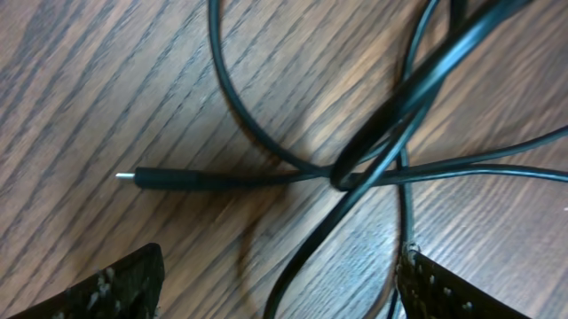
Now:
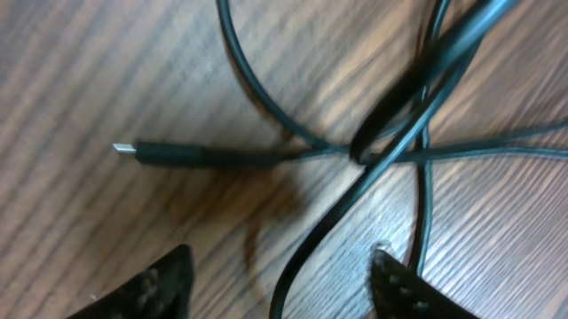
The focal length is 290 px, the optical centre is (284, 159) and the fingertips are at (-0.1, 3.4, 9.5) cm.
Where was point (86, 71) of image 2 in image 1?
[88, 101]
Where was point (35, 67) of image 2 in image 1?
[40, 99]
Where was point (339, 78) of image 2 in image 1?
[323, 106]
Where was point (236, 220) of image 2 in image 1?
[229, 239]
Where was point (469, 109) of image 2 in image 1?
[443, 132]
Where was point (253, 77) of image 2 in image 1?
[244, 107]
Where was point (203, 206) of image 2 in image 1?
[199, 227]
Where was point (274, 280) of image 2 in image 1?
[266, 295]
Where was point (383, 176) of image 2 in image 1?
[367, 196]
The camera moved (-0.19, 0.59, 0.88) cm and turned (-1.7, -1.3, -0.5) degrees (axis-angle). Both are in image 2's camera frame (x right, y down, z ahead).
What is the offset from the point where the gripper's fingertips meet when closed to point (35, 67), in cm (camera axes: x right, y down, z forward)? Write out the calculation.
In image 1: (40, 99)
Lens distortion: small
Corrected for the turn = (40, 99) rotated by (1.7, 1.3, 0.5) degrees = (50, 89)
Shift in y = 89 - 67 = 22 px
Pixels from centre = 89 - 159 = -70 px
Depth = (focal length · move down - pixels from centre · move ahead) / shift = (290 · 0.59 - (-70) · 0.88) / 22 = (171.1 - (-61.6)) / 22 = 232.7 / 22 = 10.6 cm
Right of the camera = (x - centre x) · depth / focal length = (35 - 284) · 10.6 / 290 = -9.1 cm
Down from the camera = (y - centre y) · depth / focal length = (67 - 159) · 10.6 / 290 = -3.4 cm
Offset = (right, down, depth) - fingertips = (-9.1, -3.4, 10.6) - (-0.1, 3.4, 9.5) = (-9.0, -6.8, 1.1) cm
If I closed now, would that point be between the fingertips? no
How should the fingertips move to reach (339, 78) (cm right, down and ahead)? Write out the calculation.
In image 1: (323, 106)
Lens distortion: small
Corrected for the turn = (323, 106) rotated by (1.7, 1.3, 0.5) degrees = (330, 97)
Shift in y = 97 - 78 = 19 px
Pixels from centre = 97 - 159 = -62 px
Depth = (focal length · move down - pixels from centre · move ahead) / shift = (290 · 0.59 - (-62) · 0.88) / 19 = (171.1 - (-54.56)) / 19 = 225.66 / 19 = 11.9 cm
Right of the camera = (x - centre x) · depth / focal length = (339 - 284) · 11.9 / 290 = 2.3 cm
Down from the camera = (y - centre y) · depth / focal length = (78 - 159) · 11.9 / 290 = -3.3 cm
Offset = (right, down, depth) - fingertips = (2.3, -3.3, 11.9) - (-0.1, 3.4, 9.5) = (2.4, -6.7, 2.4) cm
If I closed now, would that point be between the fingertips? no
